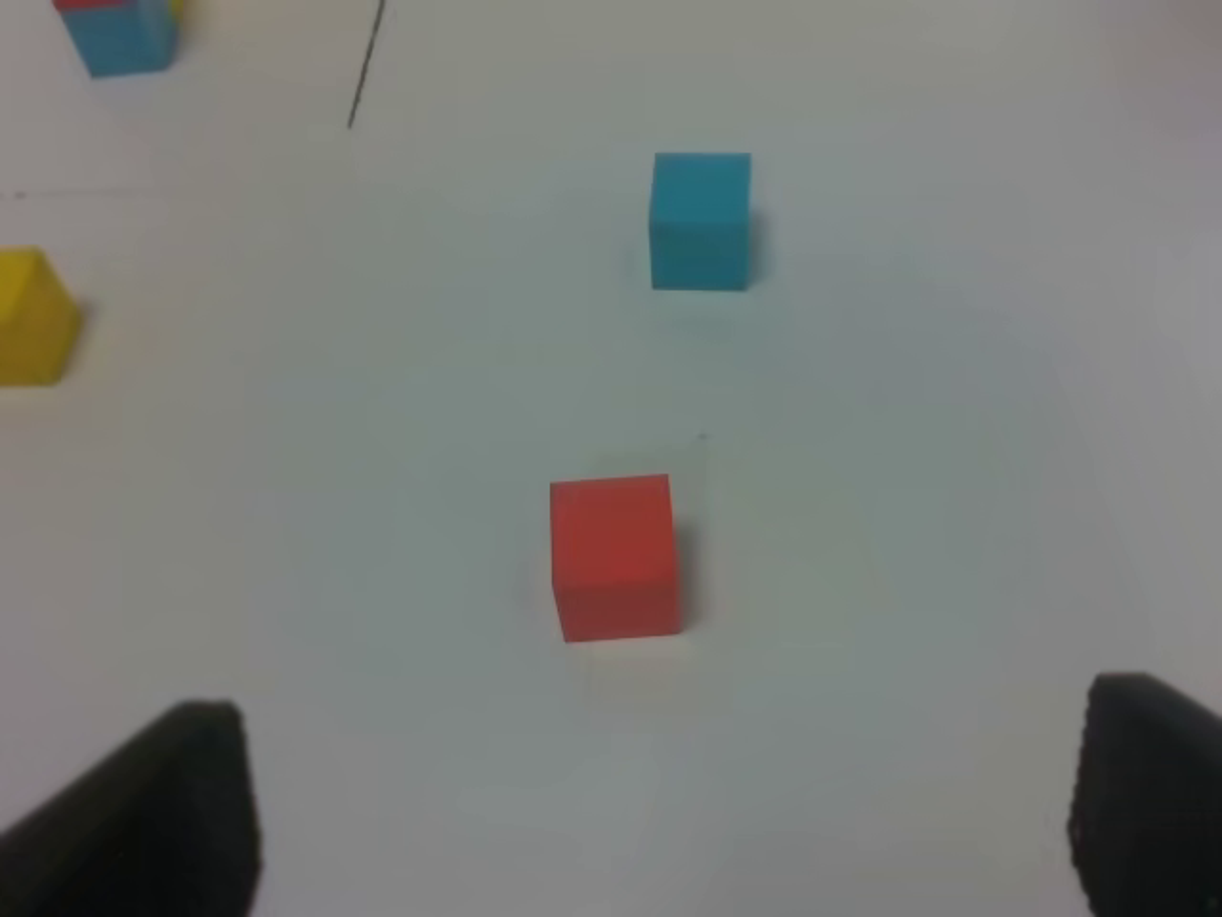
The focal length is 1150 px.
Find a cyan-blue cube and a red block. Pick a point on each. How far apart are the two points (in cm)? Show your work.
Cyan-blue cube: at (701, 190), depth ~ 46.7 cm
Red block: at (613, 526), depth ~ 37.2 cm
Offset in the image plane ~ 13.6 cm
Depth offset = 46.7 - 37.2 = 9.5 cm
Distance = sqrt(offset in the image plane**2 + depth offset**2) = sqrt(13.6**2 + 9.5**2) = 16.6 cm
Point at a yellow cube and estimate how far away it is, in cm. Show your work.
Location: (41, 316)
Edge pixels: (41, 251), (41, 384)
Size in the image = 384 - 251 = 133 px
True size ~ 5.5 cm
Distance = focal length * true size / size in the image = 1150 * 5.5 / 133 = 47.6 cm
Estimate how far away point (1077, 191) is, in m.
0.51
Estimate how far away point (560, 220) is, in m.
0.52
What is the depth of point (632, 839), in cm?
35.0
